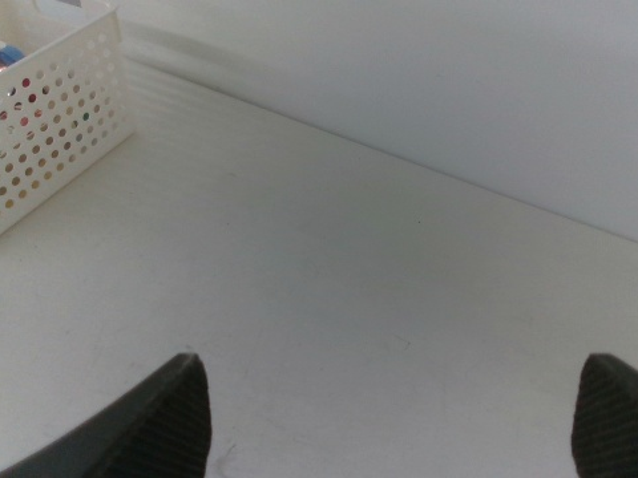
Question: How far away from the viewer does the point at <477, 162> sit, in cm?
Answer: Approximately 61 cm.

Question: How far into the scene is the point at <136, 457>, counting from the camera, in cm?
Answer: 9 cm from the camera.

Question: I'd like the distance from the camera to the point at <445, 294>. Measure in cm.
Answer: That's 53 cm.

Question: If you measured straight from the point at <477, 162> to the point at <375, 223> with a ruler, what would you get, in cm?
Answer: About 13 cm apart.

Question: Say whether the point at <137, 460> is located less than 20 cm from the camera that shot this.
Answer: yes

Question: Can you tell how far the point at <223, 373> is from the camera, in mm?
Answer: It's 471 mm away.

